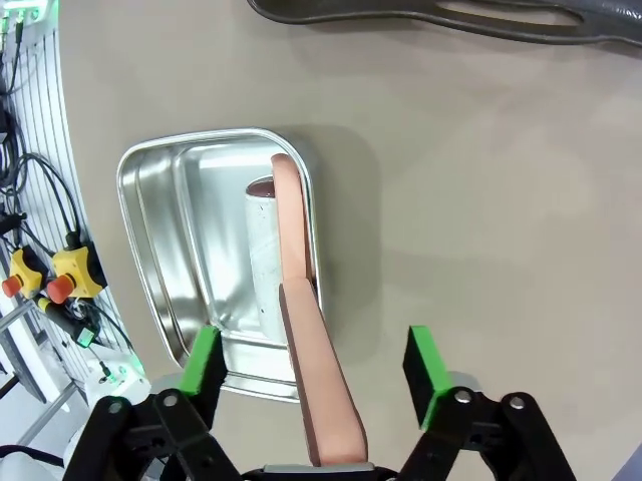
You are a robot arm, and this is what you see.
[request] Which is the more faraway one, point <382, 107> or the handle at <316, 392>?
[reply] Point <382, 107> is farther.
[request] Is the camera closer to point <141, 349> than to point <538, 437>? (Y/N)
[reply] N
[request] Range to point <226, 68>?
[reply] 0.210 m.
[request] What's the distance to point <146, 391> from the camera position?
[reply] Point <146, 391> sits about 0.602 m away.
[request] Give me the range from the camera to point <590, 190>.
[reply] It's 0.181 m away.
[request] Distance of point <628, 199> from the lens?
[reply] Roughly 0.174 m from the viewpoint.
